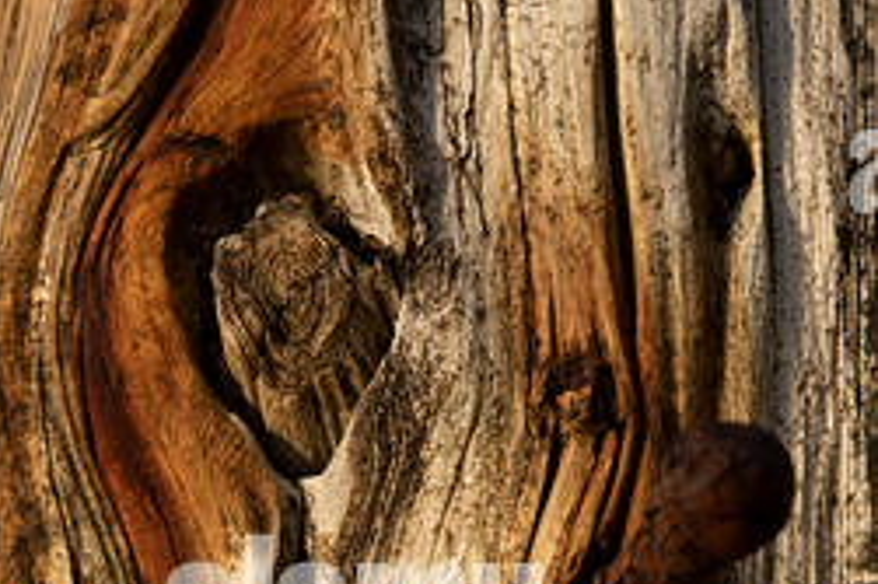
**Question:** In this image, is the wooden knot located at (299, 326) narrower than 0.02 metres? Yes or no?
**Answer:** No.

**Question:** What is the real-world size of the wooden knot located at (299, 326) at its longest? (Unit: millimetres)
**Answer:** I make the wooden knot located at (299, 326) about 63 millimetres.

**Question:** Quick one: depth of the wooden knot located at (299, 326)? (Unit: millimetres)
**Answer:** The camera is 579 millimetres from the wooden knot located at (299, 326).

